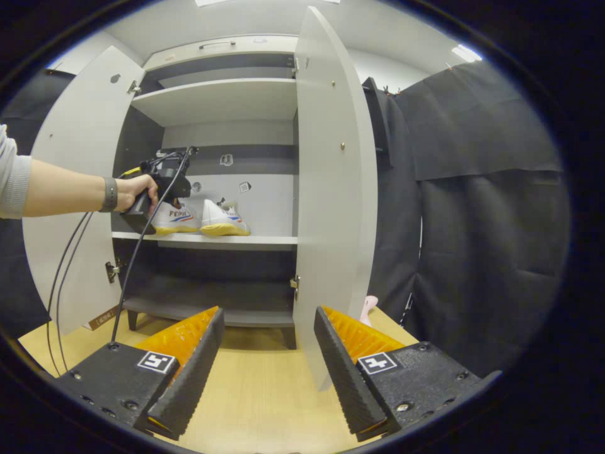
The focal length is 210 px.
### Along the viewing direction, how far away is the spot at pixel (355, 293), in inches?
I'd estimate 6.4 in.

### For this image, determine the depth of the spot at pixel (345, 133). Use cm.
That's 17.9 cm.

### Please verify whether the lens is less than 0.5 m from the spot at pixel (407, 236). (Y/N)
N

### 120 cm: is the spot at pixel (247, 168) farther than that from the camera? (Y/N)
N

